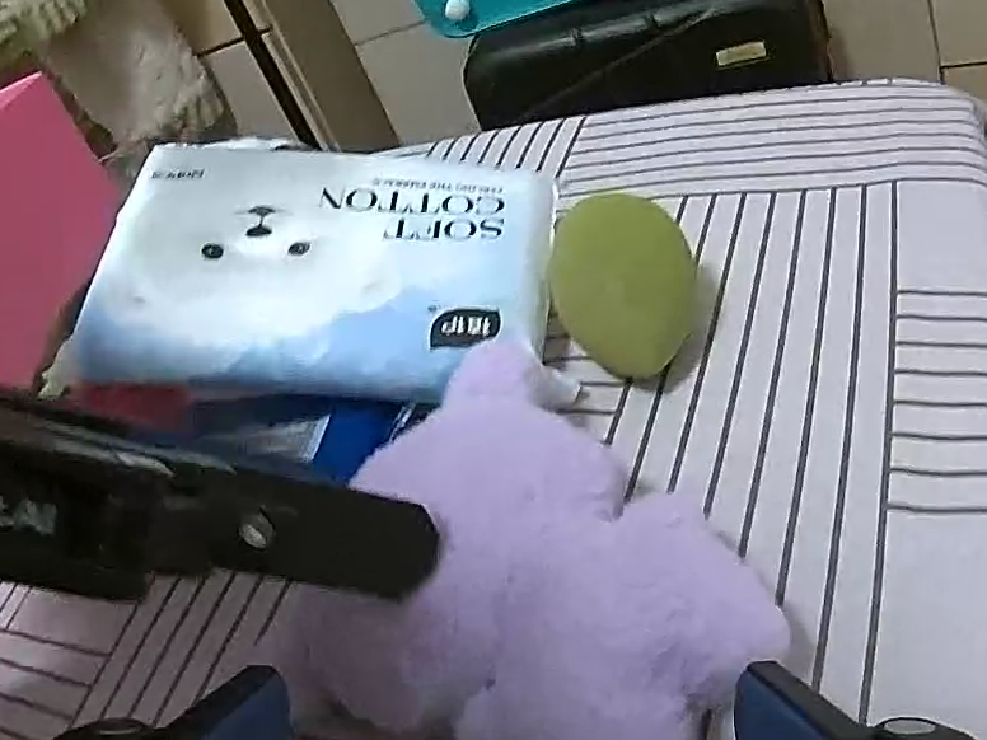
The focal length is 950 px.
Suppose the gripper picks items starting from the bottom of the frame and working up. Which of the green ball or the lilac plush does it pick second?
The green ball.
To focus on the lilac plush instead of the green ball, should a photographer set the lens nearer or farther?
Nearer.
